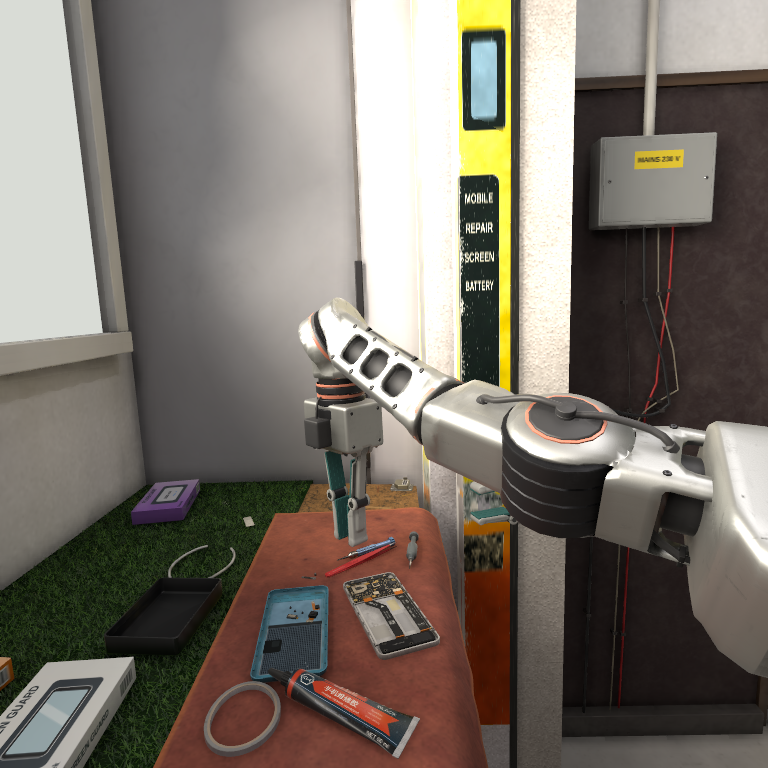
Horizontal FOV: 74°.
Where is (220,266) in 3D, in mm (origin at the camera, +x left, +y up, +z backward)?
(330, 237, -1024)

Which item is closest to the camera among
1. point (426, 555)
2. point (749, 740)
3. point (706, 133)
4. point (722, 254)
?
point (426, 555)

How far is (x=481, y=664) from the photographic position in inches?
40.28

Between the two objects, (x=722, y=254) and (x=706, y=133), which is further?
(x=722, y=254)

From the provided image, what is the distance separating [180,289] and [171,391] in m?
0.213

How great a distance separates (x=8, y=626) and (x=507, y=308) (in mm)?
854

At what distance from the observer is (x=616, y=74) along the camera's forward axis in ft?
3.568

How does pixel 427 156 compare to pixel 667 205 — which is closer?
pixel 427 156

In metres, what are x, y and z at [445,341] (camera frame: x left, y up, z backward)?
(-0.118, 0.081, -0.969)

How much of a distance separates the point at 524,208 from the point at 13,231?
801 mm

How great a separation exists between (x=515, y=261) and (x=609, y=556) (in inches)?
31.72

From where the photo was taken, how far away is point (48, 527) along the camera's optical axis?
0.790 meters

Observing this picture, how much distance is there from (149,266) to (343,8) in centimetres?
61.7

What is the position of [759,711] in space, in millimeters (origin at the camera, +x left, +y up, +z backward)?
(-952, -830, -1284)

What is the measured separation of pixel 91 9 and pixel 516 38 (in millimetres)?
741

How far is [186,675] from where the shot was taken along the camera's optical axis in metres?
0.515

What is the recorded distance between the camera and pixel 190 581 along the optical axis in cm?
65.7

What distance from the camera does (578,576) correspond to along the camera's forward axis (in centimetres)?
126.6

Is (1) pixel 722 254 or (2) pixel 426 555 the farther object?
(1) pixel 722 254

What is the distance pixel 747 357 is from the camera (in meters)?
1.174

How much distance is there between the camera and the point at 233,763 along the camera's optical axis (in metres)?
0.408

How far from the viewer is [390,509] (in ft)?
2.954

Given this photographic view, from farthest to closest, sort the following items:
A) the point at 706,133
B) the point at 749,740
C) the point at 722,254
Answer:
1. the point at 749,740
2. the point at 722,254
3. the point at 706,133
